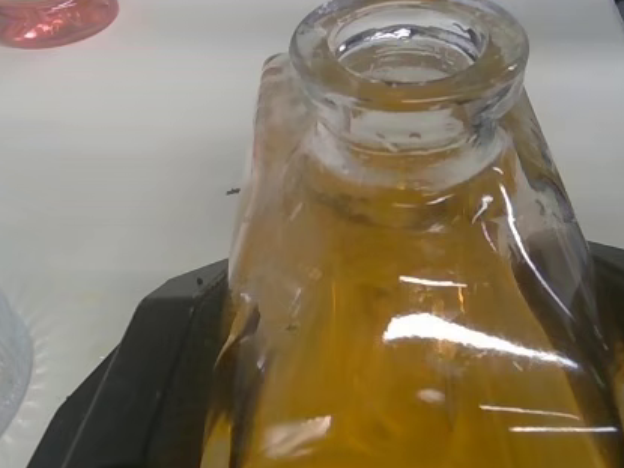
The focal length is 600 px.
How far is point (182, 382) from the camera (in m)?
0.070
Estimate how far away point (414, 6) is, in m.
0.089
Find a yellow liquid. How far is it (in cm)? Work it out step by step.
Position in the image: (487, 392)
Edge pixels: (218, 362), (606, 362)
Span in the image = 606 - 218 = 388 px
Physical span ≈ 4.8 cm
Depth = focal length * physical span / span in the image = 600 * 4.8 / 388 = 7.4 cm
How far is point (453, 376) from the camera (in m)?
0.070
